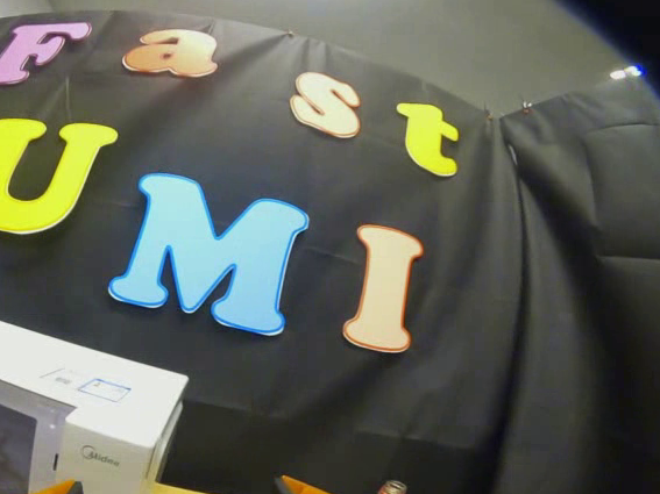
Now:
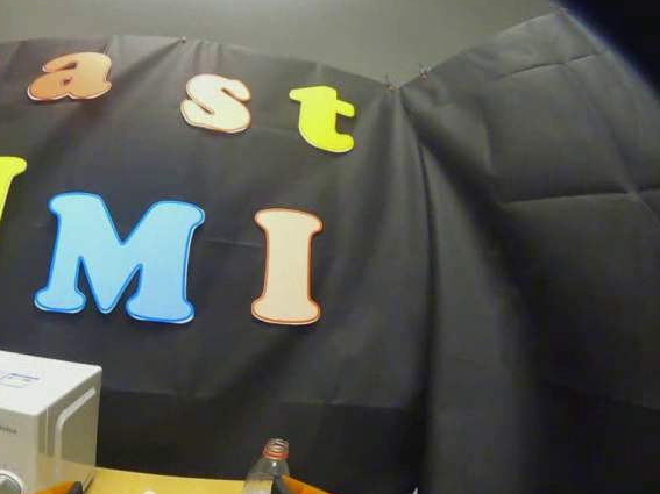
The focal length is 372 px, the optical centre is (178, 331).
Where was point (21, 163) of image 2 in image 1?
[111, 133]
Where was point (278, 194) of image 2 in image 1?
[382, 210]
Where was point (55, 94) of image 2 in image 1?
[154, 67]
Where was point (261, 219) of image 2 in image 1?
[363, 234]
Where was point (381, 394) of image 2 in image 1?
[457, 433]
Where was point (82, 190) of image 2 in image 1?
[177, 172]
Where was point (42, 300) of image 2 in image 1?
[118, 289]
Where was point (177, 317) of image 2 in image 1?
[266, 328]
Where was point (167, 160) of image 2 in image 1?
[271, 156]
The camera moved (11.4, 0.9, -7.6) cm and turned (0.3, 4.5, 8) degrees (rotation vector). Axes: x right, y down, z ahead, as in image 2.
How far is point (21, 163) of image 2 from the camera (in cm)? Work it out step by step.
Match in image 1: (111, 133)
Lens distortion: too large to triangulate
Depth by eye ~ 76.2 cm
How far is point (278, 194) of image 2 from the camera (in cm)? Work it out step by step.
Match in image 1: (382, 210)
Lens distortion: too large to triangulate
Depth by eye ~ 79.1 cm
